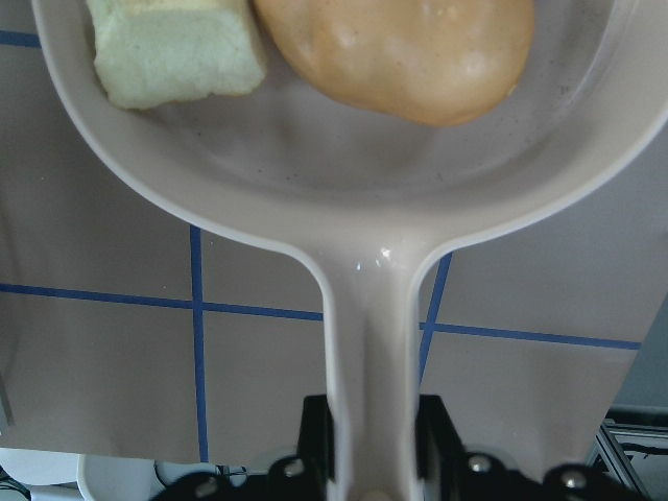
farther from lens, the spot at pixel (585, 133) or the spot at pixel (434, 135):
the spot at pixel (434, 135)
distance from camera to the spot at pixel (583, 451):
59.3 cm
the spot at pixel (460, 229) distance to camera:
15.5 cm
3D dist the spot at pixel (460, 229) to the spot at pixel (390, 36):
7.8 cm
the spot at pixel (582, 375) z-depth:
53.7 cm
